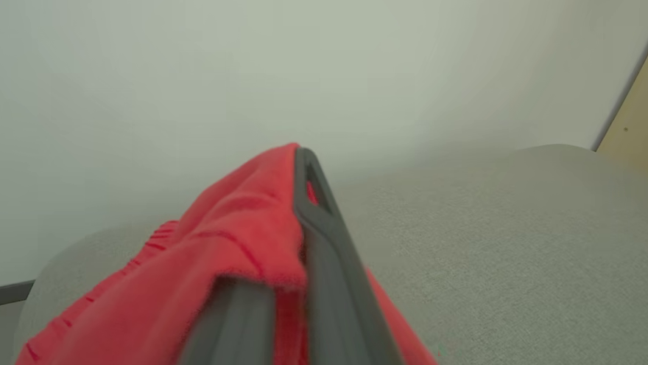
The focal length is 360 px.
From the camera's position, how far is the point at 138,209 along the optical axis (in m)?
0.674

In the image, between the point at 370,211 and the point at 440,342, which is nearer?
the point at 440,342

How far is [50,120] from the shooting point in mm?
524

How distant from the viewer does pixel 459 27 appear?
2.540ft

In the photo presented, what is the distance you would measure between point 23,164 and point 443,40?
0.810 meters

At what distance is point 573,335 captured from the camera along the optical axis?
1.268ft

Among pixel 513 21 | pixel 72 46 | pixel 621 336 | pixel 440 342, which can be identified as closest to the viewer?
pixel 440 342

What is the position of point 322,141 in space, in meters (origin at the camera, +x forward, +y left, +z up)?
(0.775, 0.003, 0.086)

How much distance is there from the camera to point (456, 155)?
37.14 inches

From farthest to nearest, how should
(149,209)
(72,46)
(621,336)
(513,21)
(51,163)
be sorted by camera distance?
(513,21)
(149,209)
(51,163)
(72,46)
(621,336)

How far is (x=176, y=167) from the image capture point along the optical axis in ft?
2.175

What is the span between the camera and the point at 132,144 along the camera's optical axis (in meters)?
0.603

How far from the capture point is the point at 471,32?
795 millimetres

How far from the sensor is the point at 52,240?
626mm

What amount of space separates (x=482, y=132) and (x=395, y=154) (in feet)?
0.841

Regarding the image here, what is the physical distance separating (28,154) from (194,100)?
28.3 centimetres

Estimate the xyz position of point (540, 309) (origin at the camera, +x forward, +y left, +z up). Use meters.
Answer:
(0.410, -0.223, -0.132)

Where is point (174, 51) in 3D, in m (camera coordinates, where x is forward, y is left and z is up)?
(0.555, 0.236, 0.208)

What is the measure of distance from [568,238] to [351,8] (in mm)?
482

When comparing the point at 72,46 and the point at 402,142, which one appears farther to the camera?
the point at 402,142

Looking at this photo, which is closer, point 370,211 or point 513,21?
point 370,211

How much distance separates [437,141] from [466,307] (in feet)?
1.949

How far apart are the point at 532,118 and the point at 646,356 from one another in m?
0.779
